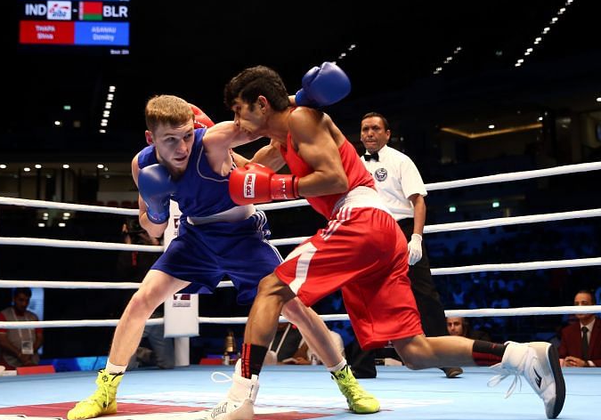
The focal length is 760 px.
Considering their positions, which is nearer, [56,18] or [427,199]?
[427,199]

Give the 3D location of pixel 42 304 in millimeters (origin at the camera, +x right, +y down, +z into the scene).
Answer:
(-3588, 1318, 10635)

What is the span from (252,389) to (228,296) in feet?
25.1

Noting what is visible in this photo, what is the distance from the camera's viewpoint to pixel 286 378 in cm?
346

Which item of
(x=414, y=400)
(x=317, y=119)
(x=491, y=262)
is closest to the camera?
(x=317, y=119)

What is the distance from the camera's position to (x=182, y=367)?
4.35m

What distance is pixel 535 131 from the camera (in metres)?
14.3

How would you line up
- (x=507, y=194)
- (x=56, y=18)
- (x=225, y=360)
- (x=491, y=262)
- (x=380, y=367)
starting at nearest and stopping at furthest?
(x=380, y=367), (x=225, y=360), (x=491, y=262), (x=507, y=194), (x=56, y=18)

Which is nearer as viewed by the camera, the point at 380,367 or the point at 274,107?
the point at 274,107

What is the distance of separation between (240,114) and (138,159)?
458mm

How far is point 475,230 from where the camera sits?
10.1 m

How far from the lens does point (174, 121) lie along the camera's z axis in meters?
2.19

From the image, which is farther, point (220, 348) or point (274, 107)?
point (220, 348)

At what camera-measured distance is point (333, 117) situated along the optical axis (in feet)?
51.4

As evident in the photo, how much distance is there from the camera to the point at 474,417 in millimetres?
1964

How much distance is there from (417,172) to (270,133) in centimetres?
160

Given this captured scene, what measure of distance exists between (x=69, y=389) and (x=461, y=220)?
8329 millimetres

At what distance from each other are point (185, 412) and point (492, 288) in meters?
7.19

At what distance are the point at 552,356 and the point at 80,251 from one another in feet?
30.3

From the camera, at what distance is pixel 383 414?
2076 mm

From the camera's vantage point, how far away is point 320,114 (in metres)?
2.03

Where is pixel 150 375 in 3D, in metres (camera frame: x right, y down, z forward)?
(-0.75, 0.82, 3.79)

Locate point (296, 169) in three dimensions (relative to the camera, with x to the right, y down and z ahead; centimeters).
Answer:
(-1, -11, 208)
